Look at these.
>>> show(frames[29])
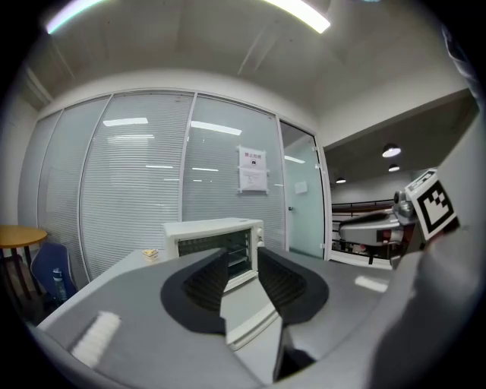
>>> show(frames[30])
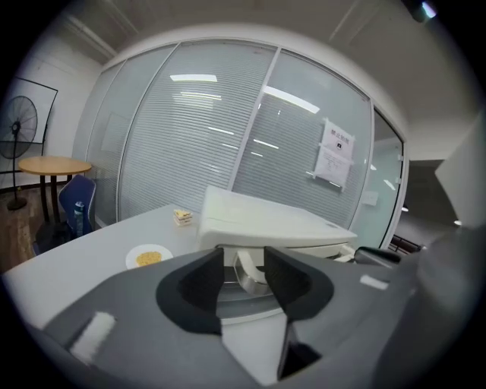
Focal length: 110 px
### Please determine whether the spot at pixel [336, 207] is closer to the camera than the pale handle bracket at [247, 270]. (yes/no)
no

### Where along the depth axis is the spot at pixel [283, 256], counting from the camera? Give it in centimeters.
roughly 7.4 centimetres

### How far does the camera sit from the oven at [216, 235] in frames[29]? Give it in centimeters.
roughly 37.8 centimetres

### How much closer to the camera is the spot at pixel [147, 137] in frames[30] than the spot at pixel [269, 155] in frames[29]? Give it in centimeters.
57.0 centimetres

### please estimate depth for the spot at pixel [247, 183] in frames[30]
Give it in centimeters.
roughly 74.0 centimetres

